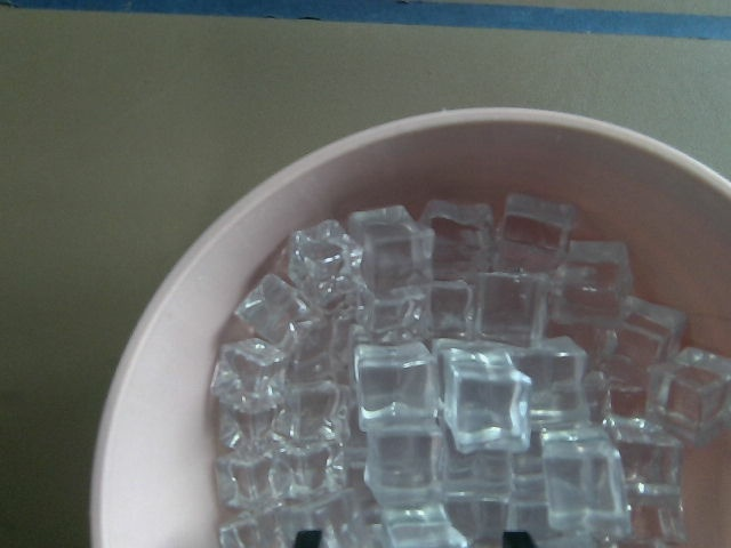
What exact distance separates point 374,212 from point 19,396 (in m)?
0.18

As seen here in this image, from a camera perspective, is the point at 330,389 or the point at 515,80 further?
the point at 515,80

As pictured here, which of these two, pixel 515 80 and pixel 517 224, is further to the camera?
pixel 515 80

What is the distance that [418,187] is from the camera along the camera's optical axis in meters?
0.17

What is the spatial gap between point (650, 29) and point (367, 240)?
0.541 feet

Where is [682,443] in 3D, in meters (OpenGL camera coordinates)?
(0.106, -0.057, -0.176)

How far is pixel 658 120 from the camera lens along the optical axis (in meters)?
0.23

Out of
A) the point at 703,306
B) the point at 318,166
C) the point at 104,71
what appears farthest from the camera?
the point at 104,71

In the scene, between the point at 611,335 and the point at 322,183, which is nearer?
the point at 322,183

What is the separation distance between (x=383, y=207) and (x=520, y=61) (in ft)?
0.35

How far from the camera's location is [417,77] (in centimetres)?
22.8

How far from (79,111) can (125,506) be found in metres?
0.17

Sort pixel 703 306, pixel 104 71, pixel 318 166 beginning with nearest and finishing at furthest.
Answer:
1. pixel 318 166
2. pixel 703 306
3. pixel 104 71

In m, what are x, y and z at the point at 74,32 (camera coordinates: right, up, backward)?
(-0.125, 0.103, -0.225)

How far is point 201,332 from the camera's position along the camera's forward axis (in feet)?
0.52

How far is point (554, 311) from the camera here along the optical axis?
0.588 ft

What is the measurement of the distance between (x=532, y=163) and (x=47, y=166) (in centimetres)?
20.0

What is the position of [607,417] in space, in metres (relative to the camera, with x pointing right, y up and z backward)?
(0.081, -0.049, -0.179)

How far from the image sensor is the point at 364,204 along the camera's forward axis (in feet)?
0.56

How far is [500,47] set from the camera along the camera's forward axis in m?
0.23

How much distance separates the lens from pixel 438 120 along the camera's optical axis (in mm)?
130

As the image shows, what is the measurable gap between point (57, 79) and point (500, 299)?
0.675ft

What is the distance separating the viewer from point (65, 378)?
0.23 meters
